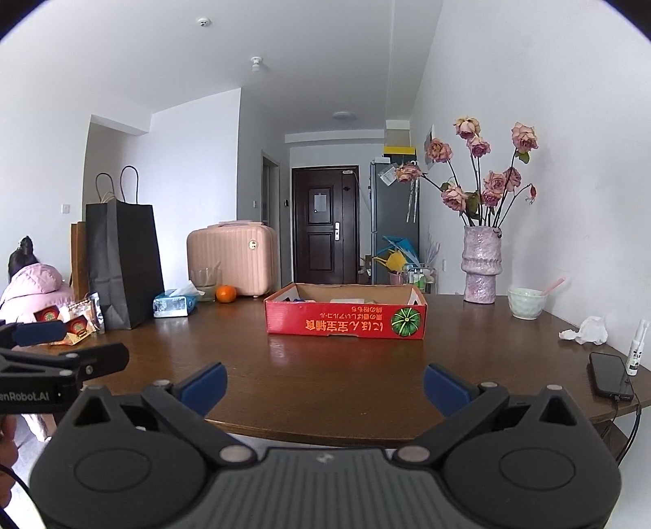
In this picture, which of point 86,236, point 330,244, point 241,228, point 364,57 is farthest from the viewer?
point 330,244

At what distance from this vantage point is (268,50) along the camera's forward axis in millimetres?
2046

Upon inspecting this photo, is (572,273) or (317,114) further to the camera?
(317,114)

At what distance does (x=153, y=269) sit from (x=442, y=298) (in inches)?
35.32

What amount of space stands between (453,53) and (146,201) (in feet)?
11.65

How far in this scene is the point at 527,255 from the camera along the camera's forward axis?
2.821 ft

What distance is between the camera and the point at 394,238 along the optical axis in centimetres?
316.4

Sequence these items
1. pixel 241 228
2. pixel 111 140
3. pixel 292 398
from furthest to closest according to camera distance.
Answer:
pixel 111 140, pixel 241 228, pixel 292 398

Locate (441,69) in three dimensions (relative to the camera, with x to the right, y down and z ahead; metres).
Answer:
(0.824, -1.623, 1.625)

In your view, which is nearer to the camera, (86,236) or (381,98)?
(86,236)

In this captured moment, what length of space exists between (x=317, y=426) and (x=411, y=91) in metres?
3.50

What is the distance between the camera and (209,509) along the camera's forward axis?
0.126 feet

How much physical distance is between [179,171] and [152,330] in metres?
3.12

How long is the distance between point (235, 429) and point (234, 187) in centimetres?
311.8

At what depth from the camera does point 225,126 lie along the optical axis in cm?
286.8

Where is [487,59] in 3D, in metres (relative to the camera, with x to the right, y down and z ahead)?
(0.697, -1.020, 0.873)

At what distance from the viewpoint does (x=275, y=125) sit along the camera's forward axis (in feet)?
13.37

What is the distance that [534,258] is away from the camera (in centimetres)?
81.1

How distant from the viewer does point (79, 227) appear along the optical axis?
558 mm

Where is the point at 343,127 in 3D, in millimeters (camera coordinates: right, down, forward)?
(252, -2627, 4282)

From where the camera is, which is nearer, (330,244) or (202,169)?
(202,169)

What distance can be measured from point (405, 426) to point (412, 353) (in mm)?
215

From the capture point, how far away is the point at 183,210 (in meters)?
3.10
